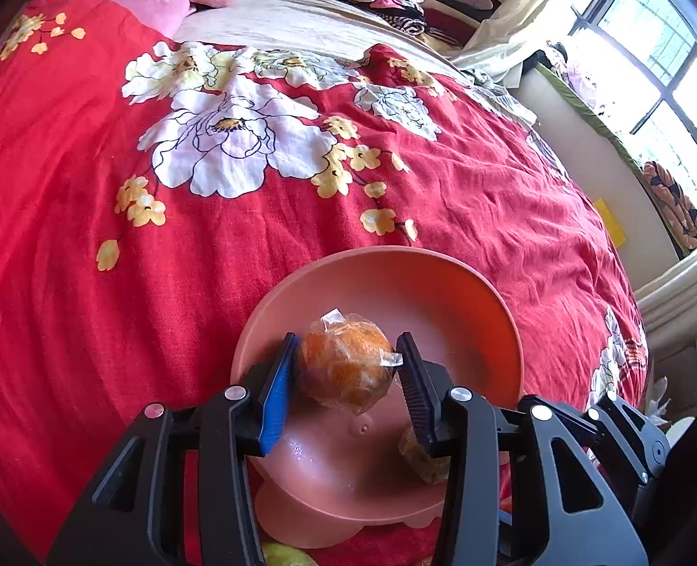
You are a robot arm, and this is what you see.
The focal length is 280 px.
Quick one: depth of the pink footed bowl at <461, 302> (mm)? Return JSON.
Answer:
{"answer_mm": 151}
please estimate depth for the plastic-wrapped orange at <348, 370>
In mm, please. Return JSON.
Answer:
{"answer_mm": 96}
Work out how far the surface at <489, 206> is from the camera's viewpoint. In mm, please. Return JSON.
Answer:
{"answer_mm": 218}
